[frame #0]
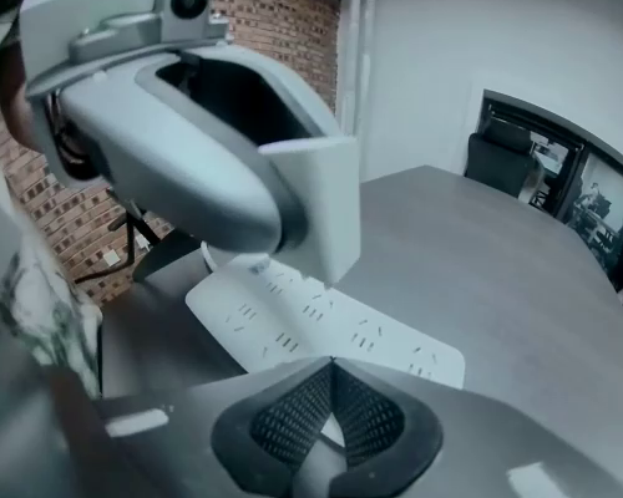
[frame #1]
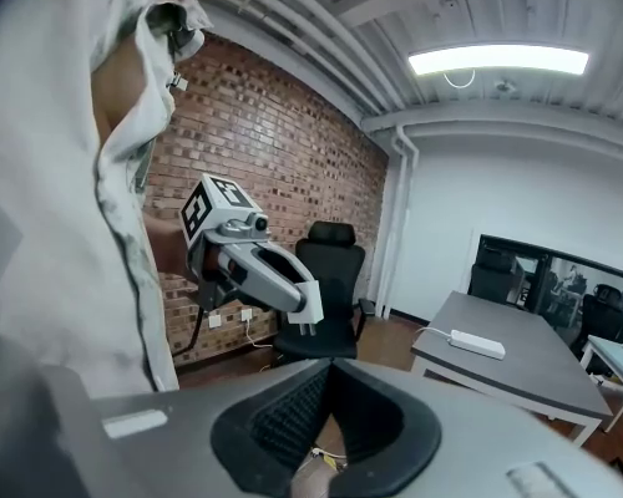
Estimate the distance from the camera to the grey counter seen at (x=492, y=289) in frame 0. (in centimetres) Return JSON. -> {"estimate_cm": 16.2}
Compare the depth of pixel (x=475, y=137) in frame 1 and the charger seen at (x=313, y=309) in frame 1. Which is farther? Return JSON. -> {"estimate": "pixel (x=475, y=137) in frame 1"}
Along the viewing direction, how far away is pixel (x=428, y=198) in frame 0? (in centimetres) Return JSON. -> {"estimate_cm": 38.9}
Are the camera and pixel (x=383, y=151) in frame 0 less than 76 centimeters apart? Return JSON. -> {"estimate": false}
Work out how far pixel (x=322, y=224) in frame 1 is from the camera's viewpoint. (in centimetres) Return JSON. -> {"estimate_cm": 131.4}
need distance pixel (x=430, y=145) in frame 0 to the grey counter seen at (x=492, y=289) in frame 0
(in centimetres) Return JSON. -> {"estimate_cm": 149.9}
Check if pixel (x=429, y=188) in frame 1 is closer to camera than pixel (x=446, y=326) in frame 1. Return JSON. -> {"estimate": false}
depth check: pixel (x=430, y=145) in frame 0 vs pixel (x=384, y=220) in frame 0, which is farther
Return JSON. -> {"estimate": "pixel (x=430, y=145) in frame 0"}
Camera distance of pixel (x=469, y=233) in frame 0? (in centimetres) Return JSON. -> {"estimate_cm": 26.5}
